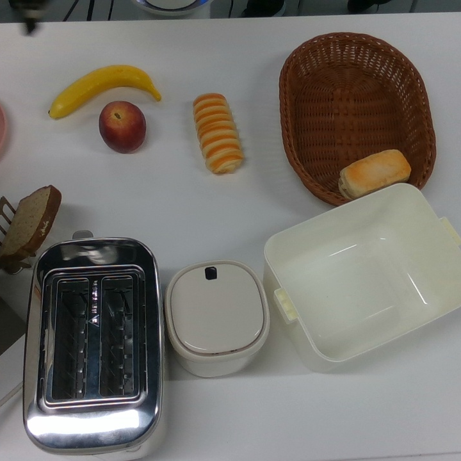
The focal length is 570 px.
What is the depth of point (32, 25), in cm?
61.4
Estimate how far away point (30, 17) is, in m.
0.61
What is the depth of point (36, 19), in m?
0.61
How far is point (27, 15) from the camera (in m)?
0.60
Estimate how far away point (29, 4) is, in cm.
59.2
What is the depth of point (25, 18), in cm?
60.8
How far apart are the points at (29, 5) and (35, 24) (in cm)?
2.7
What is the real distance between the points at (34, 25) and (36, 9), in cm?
1.6
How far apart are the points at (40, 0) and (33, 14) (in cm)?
3.2
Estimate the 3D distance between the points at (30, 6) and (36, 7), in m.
0.02
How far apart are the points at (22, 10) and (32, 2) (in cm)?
2.6
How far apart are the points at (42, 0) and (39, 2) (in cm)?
0.7
